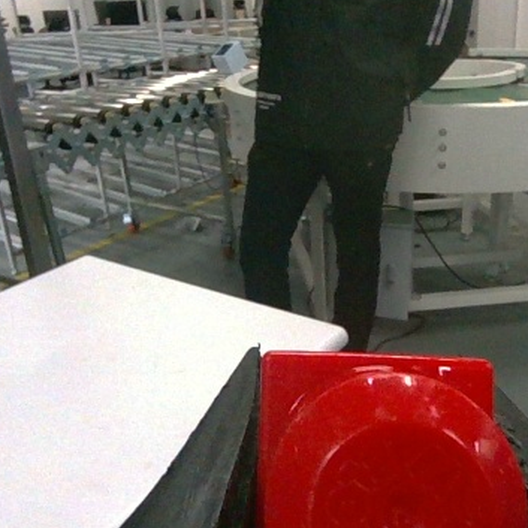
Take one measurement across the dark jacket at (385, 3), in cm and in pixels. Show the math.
True span: about 50.0 cm
Edge pixels: (263, 2), (469, 4)
Apparent span = sqrt((469 - 263)^2 + (4 - 2)^2) = 206 px
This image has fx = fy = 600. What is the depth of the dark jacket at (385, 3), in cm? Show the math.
Depth = focal length * true span / apparent span = 600 * 50.0 / 206 = 145.6 cm
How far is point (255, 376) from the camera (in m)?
0.09
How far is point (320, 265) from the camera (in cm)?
188.7
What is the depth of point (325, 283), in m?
1.91
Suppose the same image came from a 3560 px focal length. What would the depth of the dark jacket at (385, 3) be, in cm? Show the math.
Depth = focal length * true span / apparent span = 3560 * 50.0 / 206 = 864.1 cm
